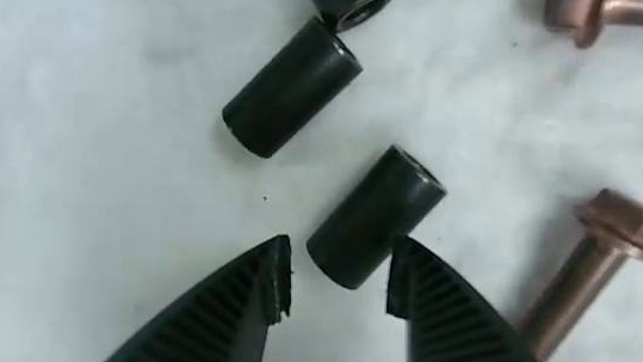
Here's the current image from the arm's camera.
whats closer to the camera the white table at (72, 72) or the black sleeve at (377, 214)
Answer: the black sleeve
